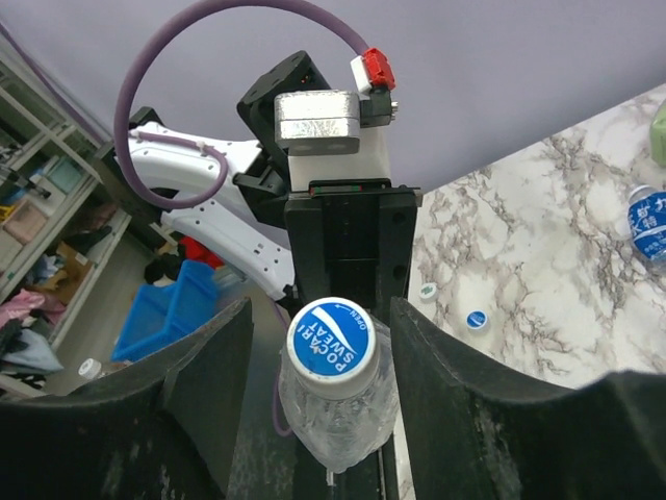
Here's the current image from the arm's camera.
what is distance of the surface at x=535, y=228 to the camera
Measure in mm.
Roughly 598 mm.
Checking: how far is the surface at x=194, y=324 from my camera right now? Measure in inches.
That's 33.1 in.
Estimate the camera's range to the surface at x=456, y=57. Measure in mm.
657 mm.
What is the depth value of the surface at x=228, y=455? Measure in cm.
Roughly 10.7 cm from the viewpoint.
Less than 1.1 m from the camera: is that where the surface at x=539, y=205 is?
yes
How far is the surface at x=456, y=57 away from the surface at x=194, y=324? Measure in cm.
About 69.9 cm.
